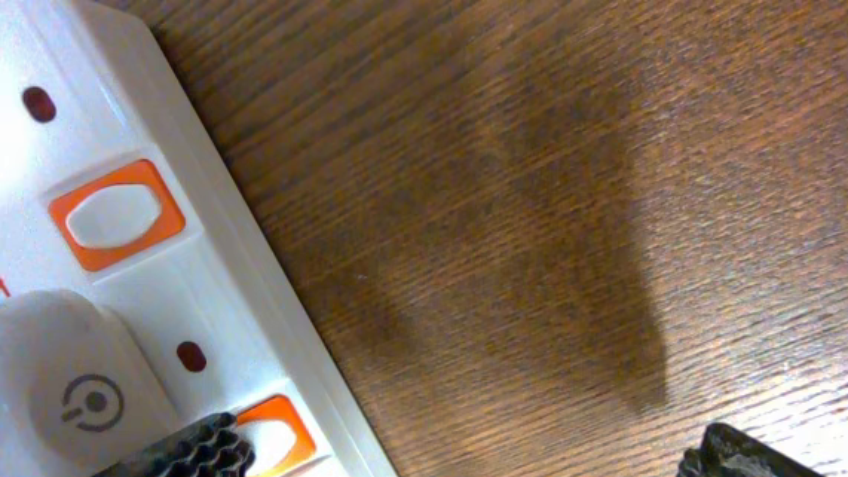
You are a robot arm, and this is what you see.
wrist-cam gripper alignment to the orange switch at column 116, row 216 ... left: 7.0 centimetres, then up: 4.1 centimetres
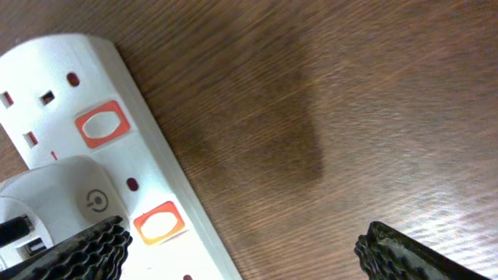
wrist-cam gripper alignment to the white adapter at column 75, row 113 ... left: 8.0 centimetres, then up: 3.4 centimetres
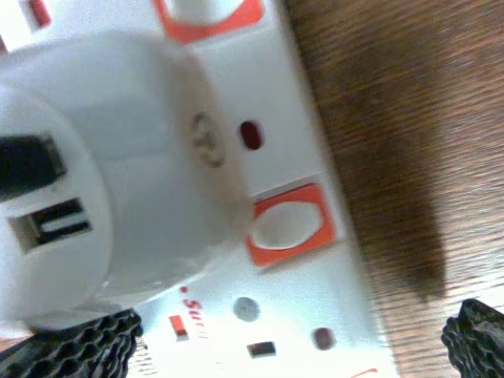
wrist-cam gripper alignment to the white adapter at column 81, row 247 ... left: 3.3 centimetres, then up: 4.1 centimetres
